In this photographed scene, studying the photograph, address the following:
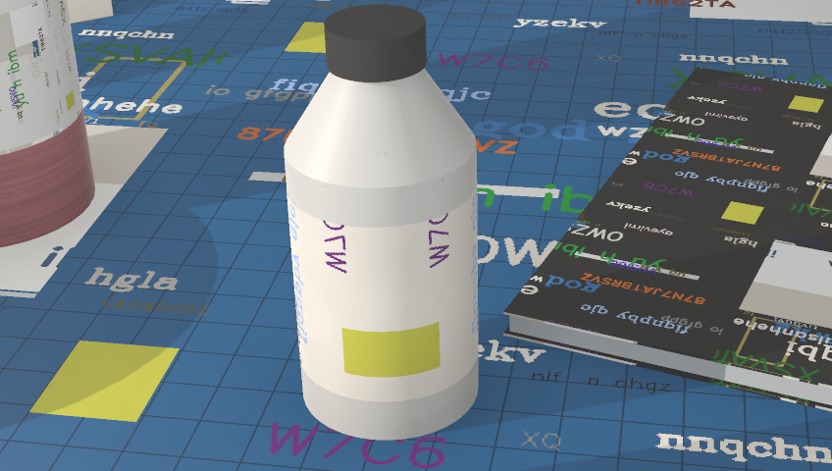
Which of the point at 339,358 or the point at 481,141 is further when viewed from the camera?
the point at 481,141

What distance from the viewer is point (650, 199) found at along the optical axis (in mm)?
575

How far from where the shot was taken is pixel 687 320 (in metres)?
0.495

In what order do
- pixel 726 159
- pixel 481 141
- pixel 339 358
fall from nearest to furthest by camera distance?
1. pixel 339 358
2. pixel 726 159
3. pixel 481 141

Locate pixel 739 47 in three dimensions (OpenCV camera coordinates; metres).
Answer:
(0.169, -0.098, 0.743)

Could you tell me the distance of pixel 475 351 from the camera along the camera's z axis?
0.466m

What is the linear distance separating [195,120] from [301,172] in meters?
0.270

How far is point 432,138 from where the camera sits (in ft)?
1.374

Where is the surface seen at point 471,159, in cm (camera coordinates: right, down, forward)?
(1.7, -2.3, 42.9)

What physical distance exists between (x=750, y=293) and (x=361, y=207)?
0.167 m

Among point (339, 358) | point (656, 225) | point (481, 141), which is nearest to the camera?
point (339, 358)

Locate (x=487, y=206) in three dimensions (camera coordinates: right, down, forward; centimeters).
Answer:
(3.0, -1.2, 59.5)

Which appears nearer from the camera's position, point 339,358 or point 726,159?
point 339,358

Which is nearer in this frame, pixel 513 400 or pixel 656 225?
pixel 513 400

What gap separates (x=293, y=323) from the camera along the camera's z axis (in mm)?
519

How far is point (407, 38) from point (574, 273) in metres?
0.149

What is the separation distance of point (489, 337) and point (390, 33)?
0.140 m

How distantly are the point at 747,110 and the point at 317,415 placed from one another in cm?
28.3

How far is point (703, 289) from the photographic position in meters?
0.513

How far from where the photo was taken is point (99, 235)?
0.582m

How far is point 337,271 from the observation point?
43.0cm

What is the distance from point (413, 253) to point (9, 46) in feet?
0.686

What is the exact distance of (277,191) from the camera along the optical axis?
61.2 centimetres
